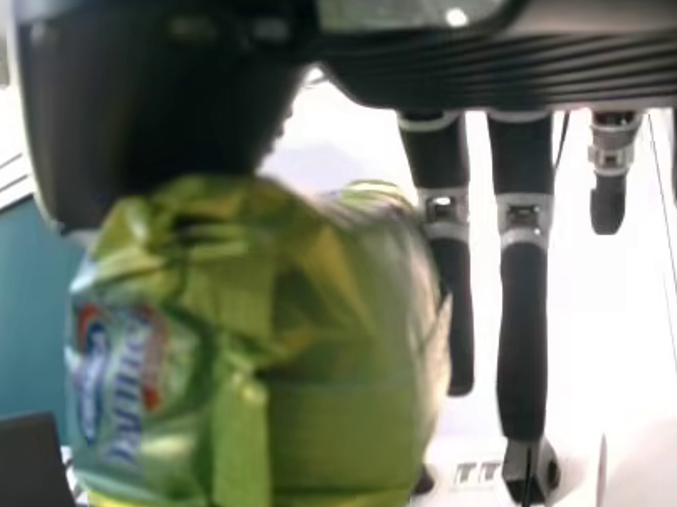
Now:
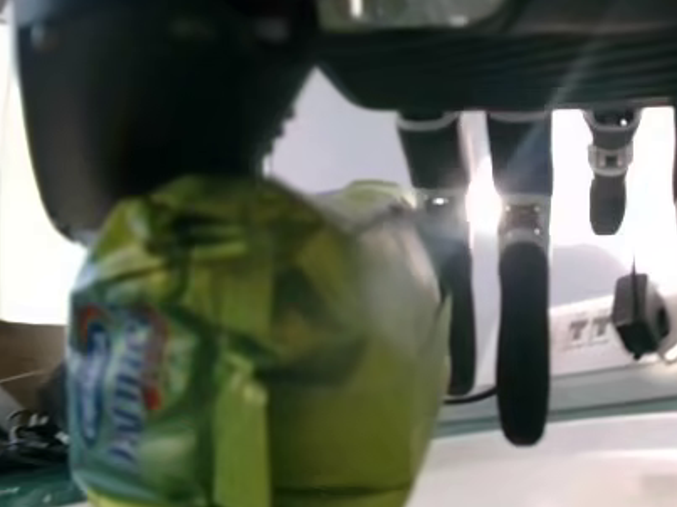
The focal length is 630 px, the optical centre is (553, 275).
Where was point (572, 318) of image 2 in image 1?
[460, 460]
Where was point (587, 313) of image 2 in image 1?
[475, 456]
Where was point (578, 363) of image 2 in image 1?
out of view
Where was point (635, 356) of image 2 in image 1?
out of view
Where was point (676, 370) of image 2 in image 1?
out of view
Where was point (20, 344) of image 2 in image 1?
out of view
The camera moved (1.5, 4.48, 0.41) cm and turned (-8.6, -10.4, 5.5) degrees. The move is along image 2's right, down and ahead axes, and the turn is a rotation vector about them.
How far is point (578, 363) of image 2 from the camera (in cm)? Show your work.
In image 1: out of view, so can't triangulate
Estimated depth ≈ 54.0 cm
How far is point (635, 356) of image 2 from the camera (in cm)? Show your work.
In image 1: out of view, so can't triangulate
Estimated depth ≈ 50.2 cm
